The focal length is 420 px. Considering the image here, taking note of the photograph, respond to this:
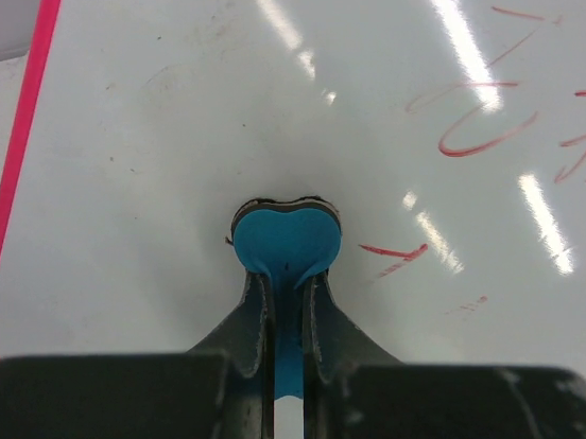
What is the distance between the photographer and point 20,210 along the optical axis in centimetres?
19.6

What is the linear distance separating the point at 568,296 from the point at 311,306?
0.121m

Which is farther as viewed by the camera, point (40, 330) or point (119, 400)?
point (40, 330)

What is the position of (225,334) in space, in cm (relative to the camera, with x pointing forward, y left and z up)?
(9.0, 1.5, -2.5)

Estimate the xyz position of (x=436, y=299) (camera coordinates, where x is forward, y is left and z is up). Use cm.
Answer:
(16.6, -5.8, -3.2)

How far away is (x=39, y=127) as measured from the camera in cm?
18.7

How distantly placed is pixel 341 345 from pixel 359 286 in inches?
3.41

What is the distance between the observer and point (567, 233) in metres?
0.162

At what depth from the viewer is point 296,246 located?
0.127 meters

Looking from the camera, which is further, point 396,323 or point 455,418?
point 396,323

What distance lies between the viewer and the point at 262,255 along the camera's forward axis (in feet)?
0.417

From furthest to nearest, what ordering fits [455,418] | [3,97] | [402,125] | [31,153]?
1. [3,97]
2. [31,153]
3. [402,125]
4. [455,418]

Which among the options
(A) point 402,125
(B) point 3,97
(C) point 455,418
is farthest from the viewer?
(B) point 3,97

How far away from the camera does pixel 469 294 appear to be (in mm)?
165

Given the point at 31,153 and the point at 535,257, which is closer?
the point at 535,257

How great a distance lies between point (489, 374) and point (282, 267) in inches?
3.76

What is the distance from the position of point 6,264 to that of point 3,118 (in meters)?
0.103

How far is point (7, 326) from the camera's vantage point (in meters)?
0.199

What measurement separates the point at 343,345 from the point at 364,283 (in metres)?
0.086

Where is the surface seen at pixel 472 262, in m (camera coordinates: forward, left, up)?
(0.164, -0.072, -0.017)

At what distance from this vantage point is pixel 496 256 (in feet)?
0.537

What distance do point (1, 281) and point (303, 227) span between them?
0.540 feet

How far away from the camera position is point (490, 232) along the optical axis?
0.163m
